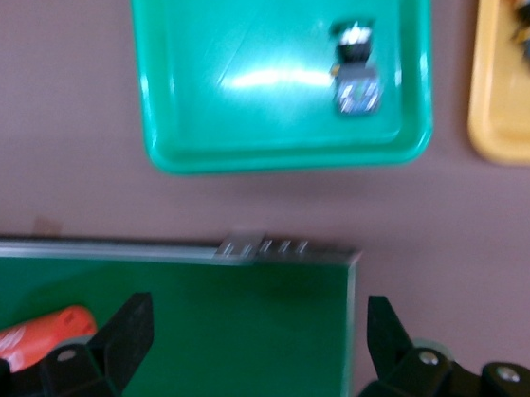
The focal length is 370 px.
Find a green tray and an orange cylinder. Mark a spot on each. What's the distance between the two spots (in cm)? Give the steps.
Green tray: pixel (233, 18), depth: about 33.3 cm
Orange cylinder: pixel (23, 344), depth: about 28.2 cm
Gap across the image: about 31.5 cm
Depth gap = 33.3 - 28.2 = 5.1 cm
Distance = sqrt(gap across the image^2 + depth gap^2) = sqrt(31.5^2 + 5.1^2) = 31.9 cm
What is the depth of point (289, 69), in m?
0.34
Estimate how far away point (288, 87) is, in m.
0.34
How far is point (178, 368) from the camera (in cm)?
30.3
